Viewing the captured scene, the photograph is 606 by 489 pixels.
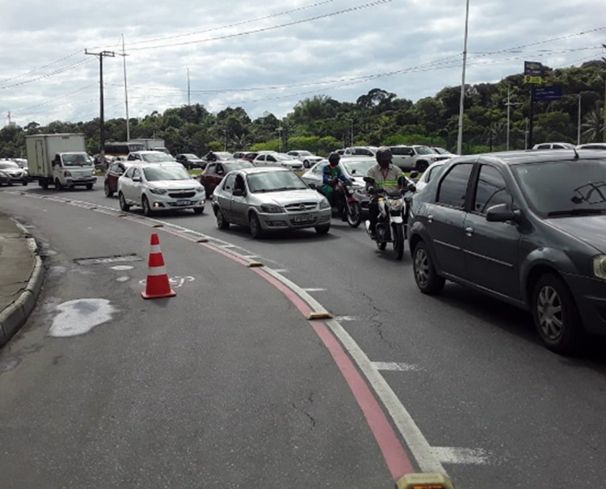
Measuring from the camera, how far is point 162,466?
14.0ft

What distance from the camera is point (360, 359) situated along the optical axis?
642cm

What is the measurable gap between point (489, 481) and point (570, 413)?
4.26ft

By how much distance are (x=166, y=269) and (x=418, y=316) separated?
521cm

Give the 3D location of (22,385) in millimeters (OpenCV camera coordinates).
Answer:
(-2403, 1207, 6040)

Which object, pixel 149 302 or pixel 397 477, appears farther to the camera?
pixel 149 302

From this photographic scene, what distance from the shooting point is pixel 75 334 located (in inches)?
306

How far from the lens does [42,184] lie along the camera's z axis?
3930cm

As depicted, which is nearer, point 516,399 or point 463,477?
point 463,477

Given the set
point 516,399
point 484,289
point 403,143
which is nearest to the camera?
point 516,399

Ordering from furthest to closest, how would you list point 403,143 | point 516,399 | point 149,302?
point 403,143 → point 149,302 → point 516,399

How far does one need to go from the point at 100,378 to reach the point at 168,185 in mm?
16998

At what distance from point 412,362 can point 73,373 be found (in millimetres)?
3009

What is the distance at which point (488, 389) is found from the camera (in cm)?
557

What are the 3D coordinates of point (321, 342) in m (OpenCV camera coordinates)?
(0.18, 0.96, 7.06)

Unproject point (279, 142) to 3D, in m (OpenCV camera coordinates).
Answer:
(-2.61, -11.34, 79.38)

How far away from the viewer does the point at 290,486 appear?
13.0 ft

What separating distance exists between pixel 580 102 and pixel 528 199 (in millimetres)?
73159

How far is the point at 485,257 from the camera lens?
7.44 m

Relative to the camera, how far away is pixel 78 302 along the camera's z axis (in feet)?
31.4

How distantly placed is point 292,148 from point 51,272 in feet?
215

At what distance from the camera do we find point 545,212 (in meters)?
6.79

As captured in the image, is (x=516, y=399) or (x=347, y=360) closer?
(x=516, y=399)
